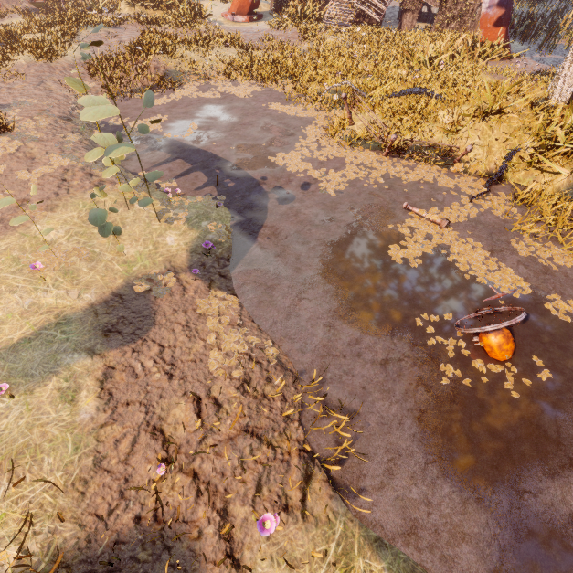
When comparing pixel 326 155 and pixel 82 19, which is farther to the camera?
pixel 82 19

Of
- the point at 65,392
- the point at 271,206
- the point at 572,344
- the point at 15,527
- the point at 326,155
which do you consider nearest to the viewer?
the point at 15,527

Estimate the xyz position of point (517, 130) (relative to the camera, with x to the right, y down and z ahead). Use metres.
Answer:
(6.33, -4.28, 8.06)

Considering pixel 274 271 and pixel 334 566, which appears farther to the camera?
pixel 274 271

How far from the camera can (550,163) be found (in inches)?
306

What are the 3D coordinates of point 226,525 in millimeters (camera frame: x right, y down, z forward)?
(-667, 2632, 3218)

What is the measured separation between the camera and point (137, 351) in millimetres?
4459

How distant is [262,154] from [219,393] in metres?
7.27

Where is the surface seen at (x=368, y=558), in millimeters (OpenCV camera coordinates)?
(886, 2940, 3156)

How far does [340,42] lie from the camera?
1632 cm

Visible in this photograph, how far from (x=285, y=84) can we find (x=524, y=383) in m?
13.8

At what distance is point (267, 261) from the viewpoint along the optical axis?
605 centimetres

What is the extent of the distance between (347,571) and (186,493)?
191 centimetres

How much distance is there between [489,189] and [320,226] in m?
4.71

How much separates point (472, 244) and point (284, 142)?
20.7 feet

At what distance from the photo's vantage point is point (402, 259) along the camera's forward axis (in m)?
6.28

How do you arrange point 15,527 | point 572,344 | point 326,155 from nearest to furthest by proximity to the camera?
point 15,527, point 572,344, point 326,155

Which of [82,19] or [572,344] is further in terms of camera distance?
[82,19]

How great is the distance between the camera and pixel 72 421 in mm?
3606

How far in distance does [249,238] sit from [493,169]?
7.52 m

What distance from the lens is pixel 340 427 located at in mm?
3819

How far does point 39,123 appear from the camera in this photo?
843cm

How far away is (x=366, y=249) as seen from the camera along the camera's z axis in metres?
6.42
